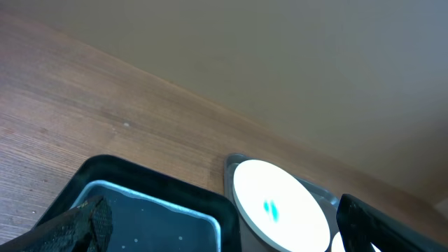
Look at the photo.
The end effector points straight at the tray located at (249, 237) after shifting 3.5cm right and 20.3cm down.
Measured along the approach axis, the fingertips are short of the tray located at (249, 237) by 14.2cm.
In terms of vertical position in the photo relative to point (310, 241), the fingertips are further up.
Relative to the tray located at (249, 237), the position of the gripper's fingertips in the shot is higher.
